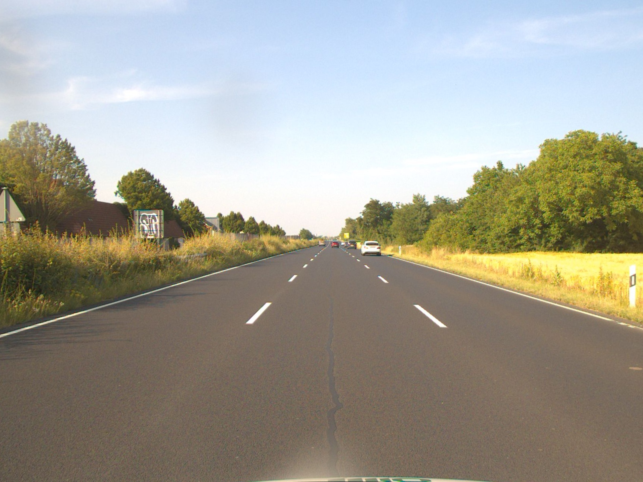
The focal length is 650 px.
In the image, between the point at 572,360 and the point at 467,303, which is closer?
the point at 572,360

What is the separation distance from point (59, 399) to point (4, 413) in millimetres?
554

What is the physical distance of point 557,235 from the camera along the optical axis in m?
58.5

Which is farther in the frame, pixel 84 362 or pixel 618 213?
pixel 618 213

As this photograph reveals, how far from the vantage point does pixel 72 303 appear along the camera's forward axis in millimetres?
13916

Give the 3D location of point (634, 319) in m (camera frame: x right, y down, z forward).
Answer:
(6.30, 1.51, 12.87)

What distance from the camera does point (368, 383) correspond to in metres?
6.88

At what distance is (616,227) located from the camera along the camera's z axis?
6027cm

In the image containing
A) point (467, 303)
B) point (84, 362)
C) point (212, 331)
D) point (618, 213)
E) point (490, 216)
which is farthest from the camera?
point (490, 216)

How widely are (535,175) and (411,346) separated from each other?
50.4 meters

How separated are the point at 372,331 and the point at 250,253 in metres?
35.0

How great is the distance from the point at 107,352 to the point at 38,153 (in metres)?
54.5

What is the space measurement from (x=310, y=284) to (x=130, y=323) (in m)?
10.2

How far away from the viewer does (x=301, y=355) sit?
8546mm

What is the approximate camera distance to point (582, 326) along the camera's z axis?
11696mm

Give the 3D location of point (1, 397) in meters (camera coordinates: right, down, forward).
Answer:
(-3.05, 1.42, 6.31)

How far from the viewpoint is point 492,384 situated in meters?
6.79

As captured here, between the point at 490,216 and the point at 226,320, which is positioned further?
the point at 490,216

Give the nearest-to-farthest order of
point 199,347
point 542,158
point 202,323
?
point 199,347 → point 202,323 → point 542,158

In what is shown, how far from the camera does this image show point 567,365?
311 inches

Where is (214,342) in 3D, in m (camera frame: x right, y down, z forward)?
(-1.56, 1.40, 9.50)

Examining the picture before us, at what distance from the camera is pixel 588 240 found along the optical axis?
5851 centimetres

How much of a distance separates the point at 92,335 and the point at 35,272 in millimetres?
4650
